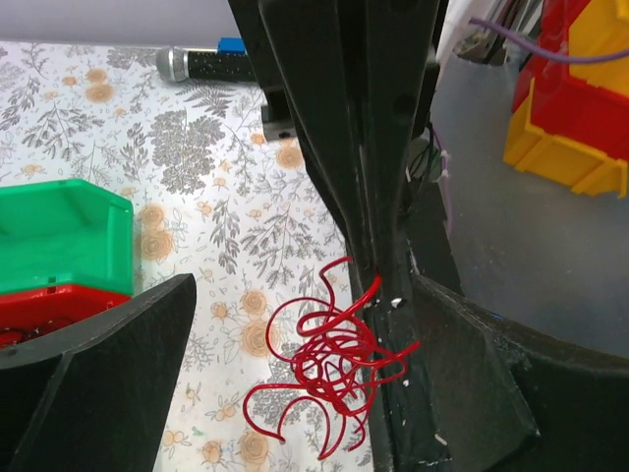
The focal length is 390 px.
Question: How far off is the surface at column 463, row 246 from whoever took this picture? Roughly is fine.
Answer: It's about 510 millimetres away.

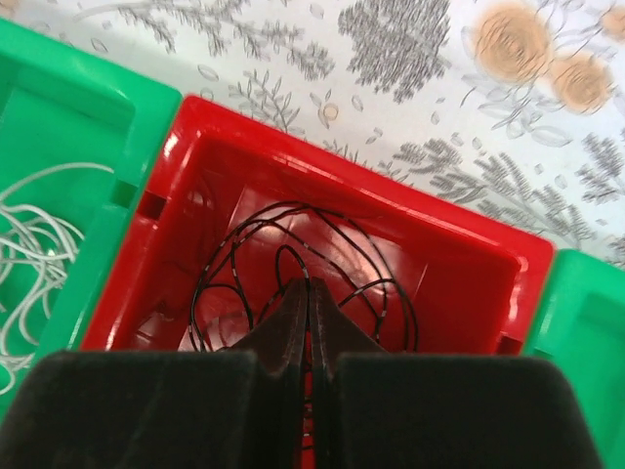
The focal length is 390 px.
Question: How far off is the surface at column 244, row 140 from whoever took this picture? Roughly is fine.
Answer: It's about 110 millimetres away.

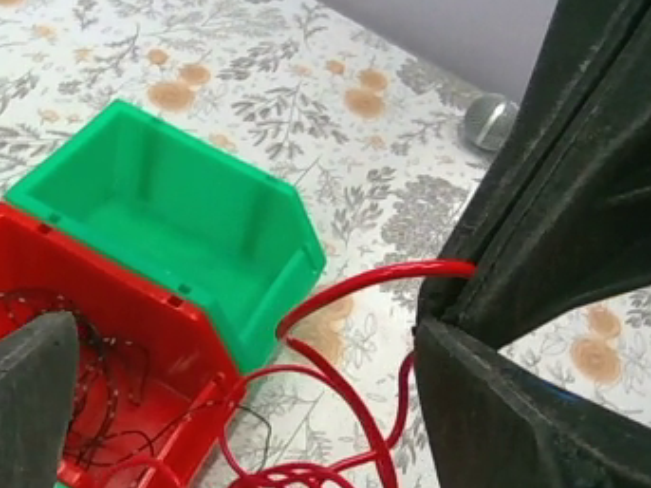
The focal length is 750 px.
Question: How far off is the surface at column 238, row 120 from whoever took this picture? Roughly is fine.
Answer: It's about 642 millimetres away.

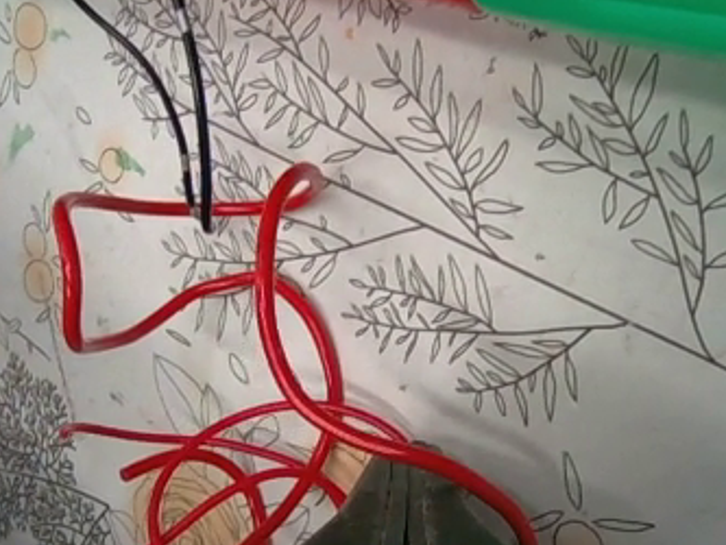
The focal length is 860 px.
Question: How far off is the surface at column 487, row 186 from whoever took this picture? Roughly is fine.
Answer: It's about 143 millimetres away.

